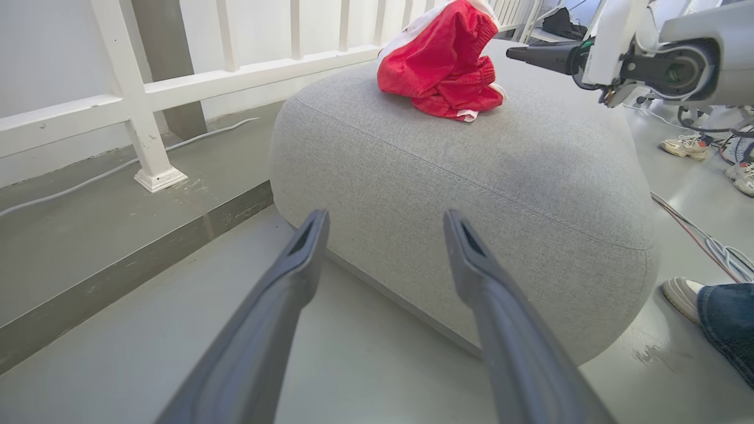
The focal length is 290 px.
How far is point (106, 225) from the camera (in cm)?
48.0
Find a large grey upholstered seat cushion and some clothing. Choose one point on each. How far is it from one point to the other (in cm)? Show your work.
Large grey upholstered seat cushion: at (535, 168), depth ≈ 32.6 cm
Clothing: at (433, 71), depth ≈ 35.1 cm
Offset across the image ≈ 16.6 cm
Depth offset = 35.1 − 32.6 = 2.5 cm
Total distance = √(offset across the image² + depth offset²) = √(16.6² + 2.5²) = 16.8 cm
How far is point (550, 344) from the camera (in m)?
0.06
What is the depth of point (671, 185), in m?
1.21
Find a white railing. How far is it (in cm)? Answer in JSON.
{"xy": [134, 99], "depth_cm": 47.2}
